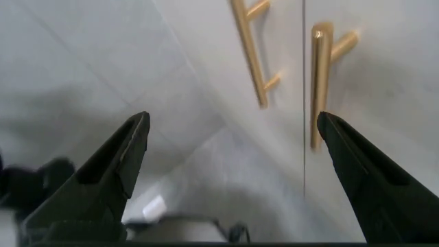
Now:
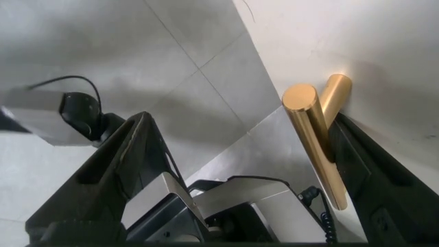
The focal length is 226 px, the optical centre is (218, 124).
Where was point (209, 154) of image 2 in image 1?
[146, 183]
